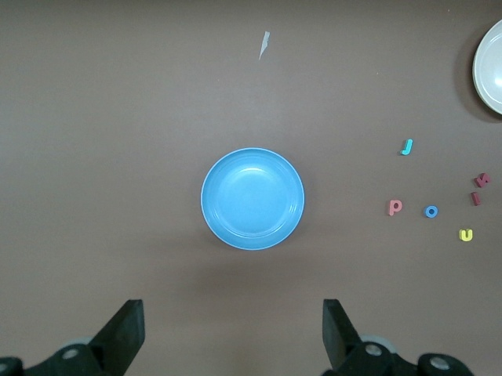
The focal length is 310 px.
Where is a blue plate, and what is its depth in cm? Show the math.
Location: (252, 198)
Edge pixels: (200, 199), (304, 199)
Size in the image = 304 − 200 = 104 px
Physical size ≈ 19.9 cm
Depth = focal length × physical size ÷ size in the image = 310 × 19.9 ÷ 104 = 59.3 cm
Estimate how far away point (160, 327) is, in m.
0.624
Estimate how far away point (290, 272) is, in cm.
62.3
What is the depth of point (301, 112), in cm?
59.1
